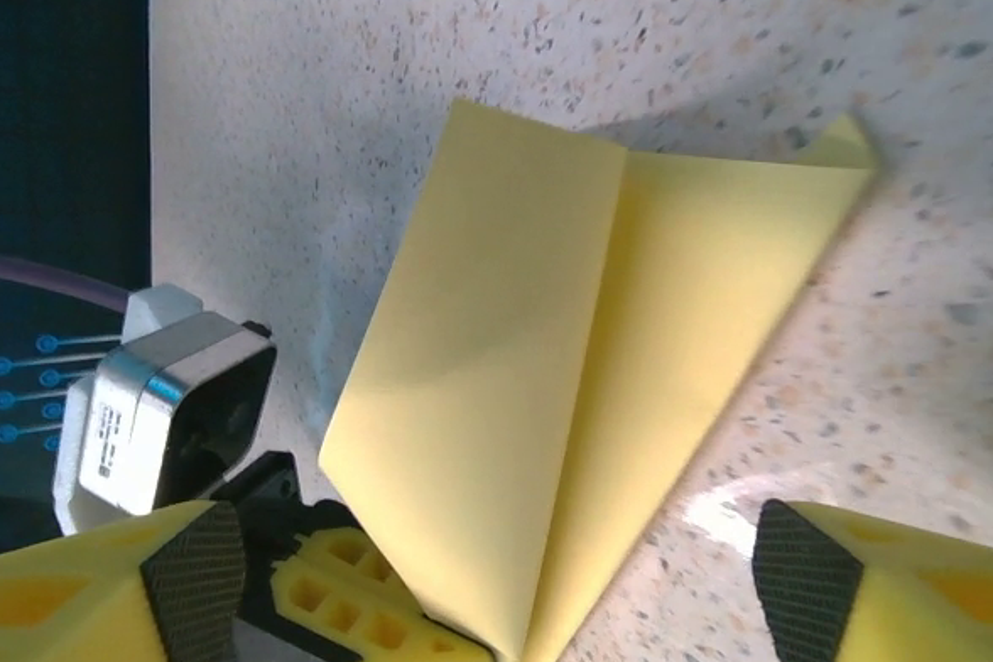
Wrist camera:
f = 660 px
Work out how far left or right the paper seen at (585,294) is from the claw. Report lengths in centimetres. Roughly is fine.
Answer: 2 centimetres right.
How far forward of the tool tip is the paper seen at (585,294), along the tool axis?
Options: 5 centimetres | 8 centimetres
Answer: 5 centimetres
